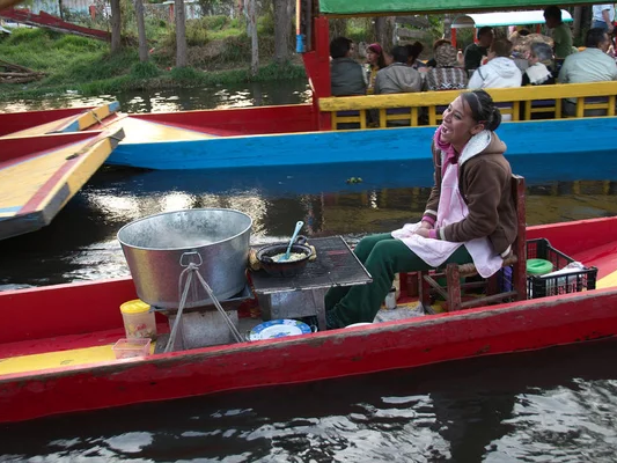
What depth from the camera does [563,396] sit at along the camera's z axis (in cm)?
409

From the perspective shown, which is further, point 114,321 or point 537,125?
point 537,125

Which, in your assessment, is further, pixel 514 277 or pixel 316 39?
pixel 316 39

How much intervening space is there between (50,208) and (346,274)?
133 inches

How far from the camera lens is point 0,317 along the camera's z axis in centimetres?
459

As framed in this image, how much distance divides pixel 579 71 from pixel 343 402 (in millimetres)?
7114

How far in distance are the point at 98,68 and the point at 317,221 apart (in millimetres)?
20084

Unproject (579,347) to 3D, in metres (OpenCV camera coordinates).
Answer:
(1.79, 0.77, 4.49)

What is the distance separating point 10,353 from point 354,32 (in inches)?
928

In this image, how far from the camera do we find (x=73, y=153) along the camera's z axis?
26.2ft

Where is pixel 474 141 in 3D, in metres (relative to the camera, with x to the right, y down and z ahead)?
(0.98, -0.53, 4.02)

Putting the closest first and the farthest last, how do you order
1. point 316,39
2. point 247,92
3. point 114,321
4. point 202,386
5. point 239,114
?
point 202,386
point 114,321
point 316,39
point 239,114
point 247,92

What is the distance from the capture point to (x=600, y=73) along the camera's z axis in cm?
933

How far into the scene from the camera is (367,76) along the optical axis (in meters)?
10.0

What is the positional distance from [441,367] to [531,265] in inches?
41.6

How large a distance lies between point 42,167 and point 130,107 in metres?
11.3

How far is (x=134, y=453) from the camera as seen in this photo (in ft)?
12.5

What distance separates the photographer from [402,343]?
13.7 ft

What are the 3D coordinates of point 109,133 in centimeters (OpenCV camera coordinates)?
(-256, -126, 884)

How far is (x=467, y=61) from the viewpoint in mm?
11069

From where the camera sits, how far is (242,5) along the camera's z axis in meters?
31.6

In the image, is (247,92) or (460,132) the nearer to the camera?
(460,132)

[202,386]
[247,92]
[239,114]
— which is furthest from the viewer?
[247,92]
